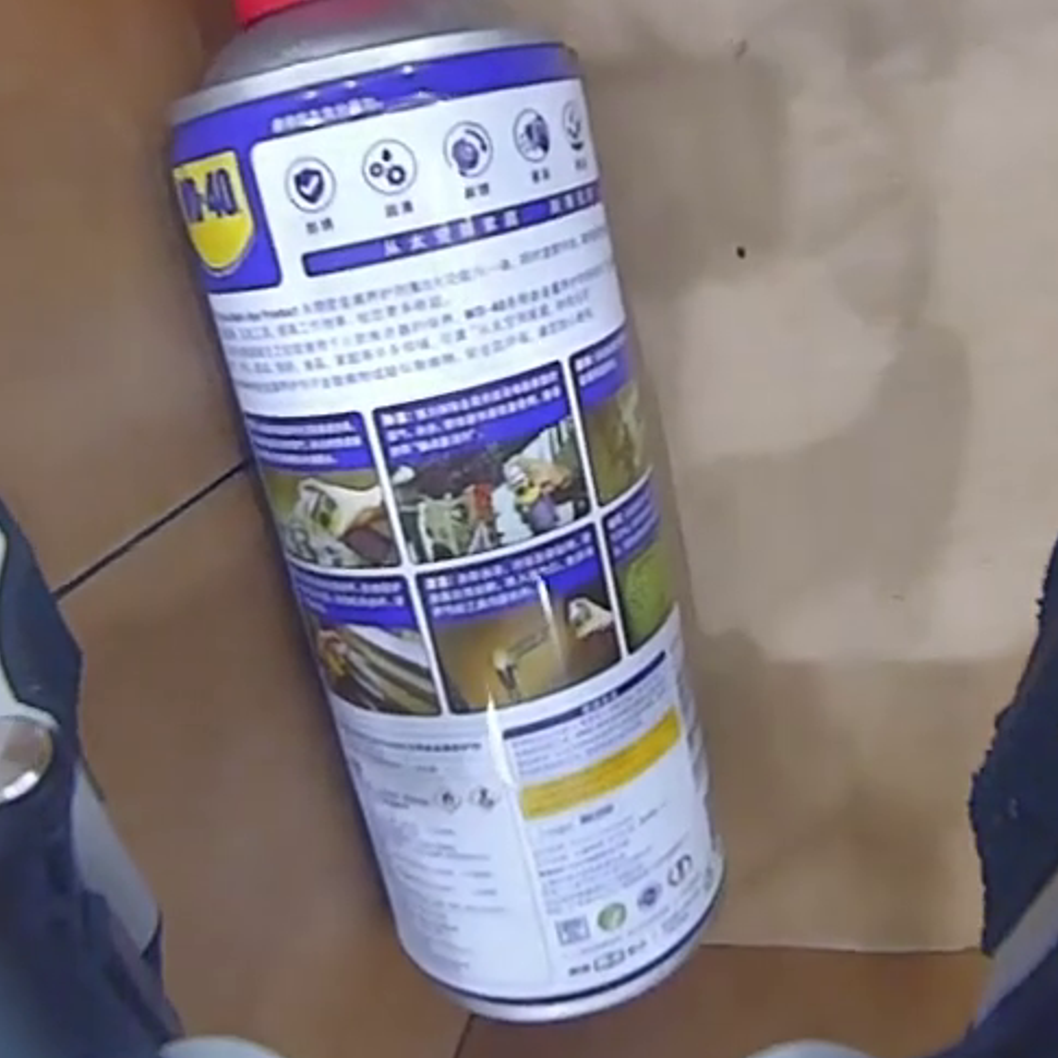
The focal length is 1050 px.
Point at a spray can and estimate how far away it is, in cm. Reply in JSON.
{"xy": [441, 419], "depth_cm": 14.4}
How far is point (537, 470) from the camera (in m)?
0.150
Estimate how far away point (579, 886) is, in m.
0.167
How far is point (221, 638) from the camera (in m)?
0.161
